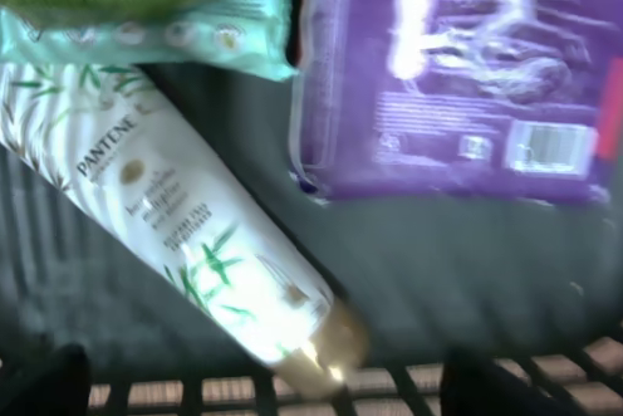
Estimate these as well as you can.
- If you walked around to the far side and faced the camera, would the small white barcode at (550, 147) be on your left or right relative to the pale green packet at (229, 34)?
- left
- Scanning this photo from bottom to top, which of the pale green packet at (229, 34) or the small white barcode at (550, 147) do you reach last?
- the pale green packet
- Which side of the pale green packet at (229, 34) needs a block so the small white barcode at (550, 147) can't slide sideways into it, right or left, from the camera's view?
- right
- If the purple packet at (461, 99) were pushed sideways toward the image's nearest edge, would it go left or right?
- right
